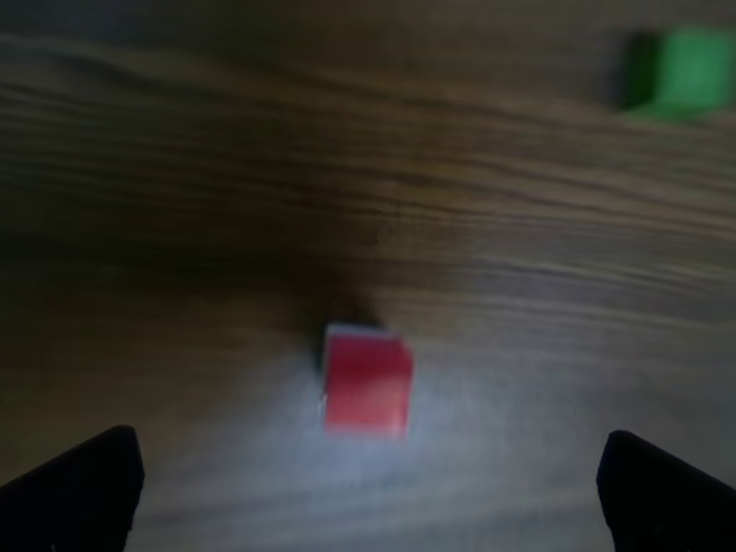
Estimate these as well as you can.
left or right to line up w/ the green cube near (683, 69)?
Right
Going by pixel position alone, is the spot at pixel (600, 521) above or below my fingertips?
Below
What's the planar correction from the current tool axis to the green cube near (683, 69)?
11.4 centimeters right, 6.3 centimeters up
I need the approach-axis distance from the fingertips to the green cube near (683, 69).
About 12.9 centimeters
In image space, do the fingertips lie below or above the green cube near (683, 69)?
Below
